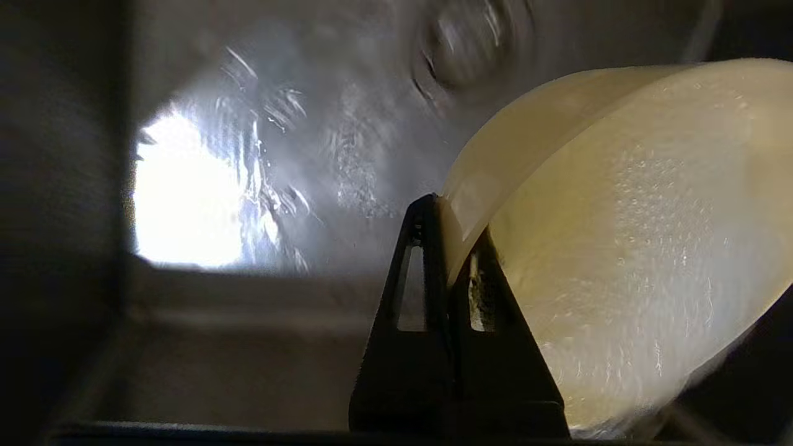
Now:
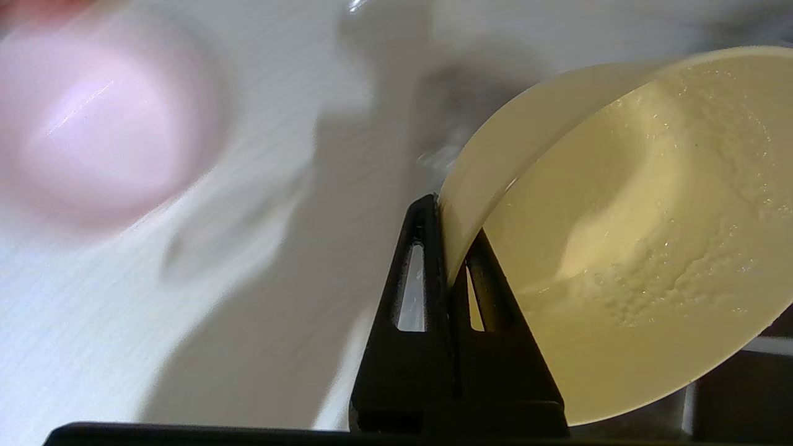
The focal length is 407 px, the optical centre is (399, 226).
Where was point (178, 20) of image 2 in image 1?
out of view
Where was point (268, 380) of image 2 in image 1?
out of view
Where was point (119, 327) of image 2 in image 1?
out of view
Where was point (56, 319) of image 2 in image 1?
out of view
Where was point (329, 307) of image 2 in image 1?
out of view
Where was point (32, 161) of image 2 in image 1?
out of view
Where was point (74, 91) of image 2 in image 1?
out of view
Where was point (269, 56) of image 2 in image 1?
out of view
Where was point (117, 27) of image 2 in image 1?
out of view
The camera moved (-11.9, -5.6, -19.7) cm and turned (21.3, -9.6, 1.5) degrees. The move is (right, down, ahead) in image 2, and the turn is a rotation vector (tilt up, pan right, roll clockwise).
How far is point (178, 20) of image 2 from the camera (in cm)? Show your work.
Same point in image 1: out of view, so can't triangulate
Depth ≈ 27.8 cm
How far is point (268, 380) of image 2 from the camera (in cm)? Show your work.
Same point in image 1: out of view, so can't triangulate
Depth ≈ 29.2 cm
